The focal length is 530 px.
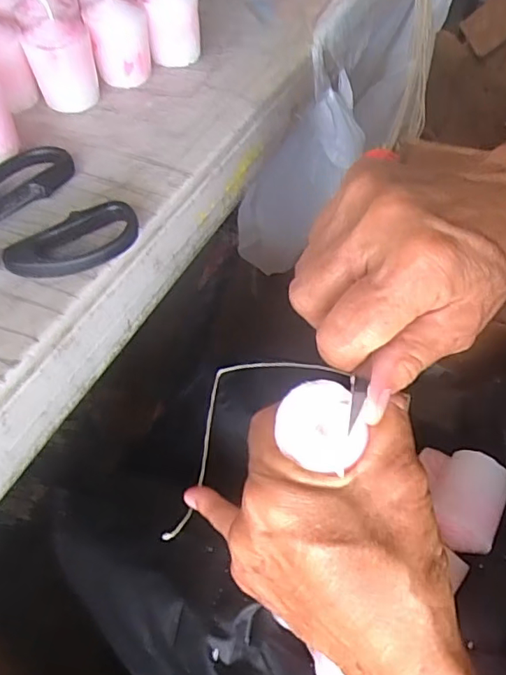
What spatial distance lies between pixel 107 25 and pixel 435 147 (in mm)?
401

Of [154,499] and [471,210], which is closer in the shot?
[471,210]

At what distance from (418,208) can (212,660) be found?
0.250m

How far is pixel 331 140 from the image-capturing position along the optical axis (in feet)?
1.517

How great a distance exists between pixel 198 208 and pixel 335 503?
0.185 m

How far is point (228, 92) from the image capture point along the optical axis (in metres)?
0.342

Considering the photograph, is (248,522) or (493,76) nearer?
(248,522)

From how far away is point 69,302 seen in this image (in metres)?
0.240

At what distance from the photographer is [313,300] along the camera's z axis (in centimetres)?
21.3

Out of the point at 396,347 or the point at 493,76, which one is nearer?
the point at 396,347

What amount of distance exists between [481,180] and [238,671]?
0.269m

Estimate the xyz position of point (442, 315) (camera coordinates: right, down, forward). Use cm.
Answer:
(7.2, -0.9, 20.3)

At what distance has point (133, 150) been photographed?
307 mm

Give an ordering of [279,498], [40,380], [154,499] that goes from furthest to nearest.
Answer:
1. [154,499]
2. [40,380]
3. [279,498]

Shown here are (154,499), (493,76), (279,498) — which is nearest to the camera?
(279,498)

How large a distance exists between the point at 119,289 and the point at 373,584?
0.171m

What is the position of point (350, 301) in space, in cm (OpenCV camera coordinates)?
(3.5, -1.3, 19.3)

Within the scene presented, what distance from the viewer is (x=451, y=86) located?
3.265ft

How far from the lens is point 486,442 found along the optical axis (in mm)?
353

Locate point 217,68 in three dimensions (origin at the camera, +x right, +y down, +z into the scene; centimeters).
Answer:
(-2.4, -18.3, 36.3)

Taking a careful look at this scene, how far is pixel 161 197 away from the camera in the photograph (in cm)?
28.2

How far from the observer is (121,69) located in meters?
0.341

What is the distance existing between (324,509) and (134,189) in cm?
19.4
